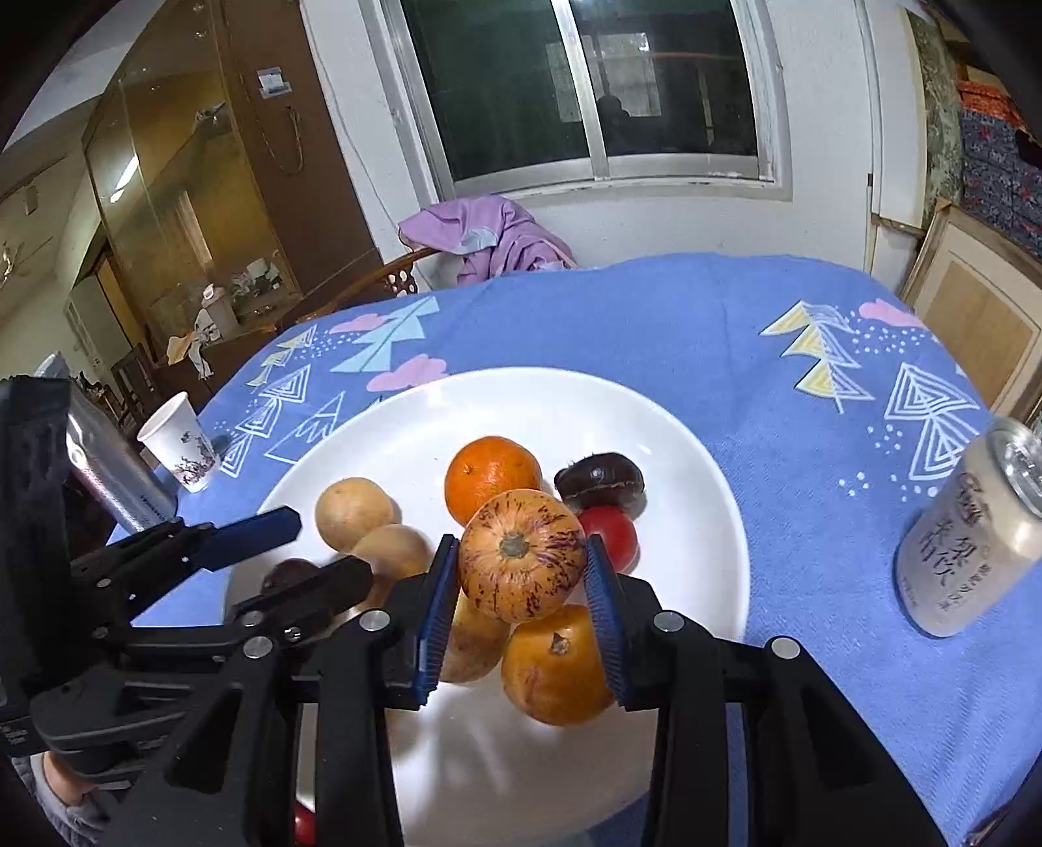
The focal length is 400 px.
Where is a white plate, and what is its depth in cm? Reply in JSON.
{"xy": [482, 775], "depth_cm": 11.4}
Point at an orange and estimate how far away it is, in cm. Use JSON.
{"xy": [493, 466], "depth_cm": 17.7}
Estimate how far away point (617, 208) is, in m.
1.017
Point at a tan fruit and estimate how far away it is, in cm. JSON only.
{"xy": [352, 507], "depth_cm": 19.4}
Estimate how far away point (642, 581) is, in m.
0.095
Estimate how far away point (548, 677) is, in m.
0.110
